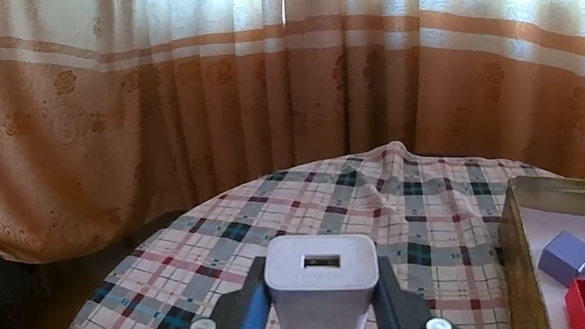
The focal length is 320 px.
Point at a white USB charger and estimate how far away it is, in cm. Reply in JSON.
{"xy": [322, 283], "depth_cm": 10.1}
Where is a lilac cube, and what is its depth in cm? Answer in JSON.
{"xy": [568, 257], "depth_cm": 19.0}
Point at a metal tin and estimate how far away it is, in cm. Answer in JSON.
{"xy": [523, 246], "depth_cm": 18.1}
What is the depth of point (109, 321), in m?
0.184
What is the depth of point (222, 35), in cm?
77.9
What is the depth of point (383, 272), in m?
0.104
